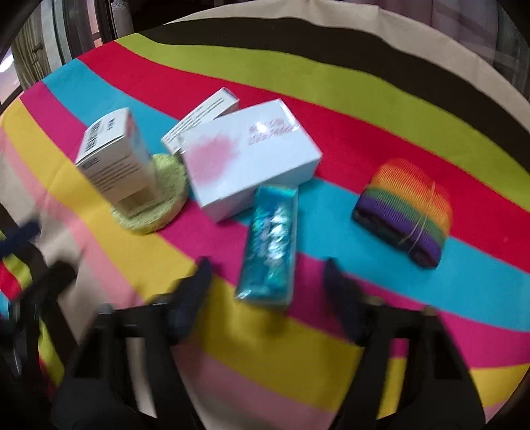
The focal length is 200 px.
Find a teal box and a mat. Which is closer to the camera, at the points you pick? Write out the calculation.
Teal box: at (270, 238), depth ≈ 10.3 cm
Mat: at (166, 195), depth ≈ 14.2 cm
Depths: 10.3 < 14.2
Closer: teal box
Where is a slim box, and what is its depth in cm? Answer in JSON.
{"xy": [202, 116], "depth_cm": 15.1}
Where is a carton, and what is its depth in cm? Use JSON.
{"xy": [114, 159], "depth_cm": 9.2}
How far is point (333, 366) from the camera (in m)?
0.09
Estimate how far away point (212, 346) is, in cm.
9.5
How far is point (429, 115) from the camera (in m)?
0.12
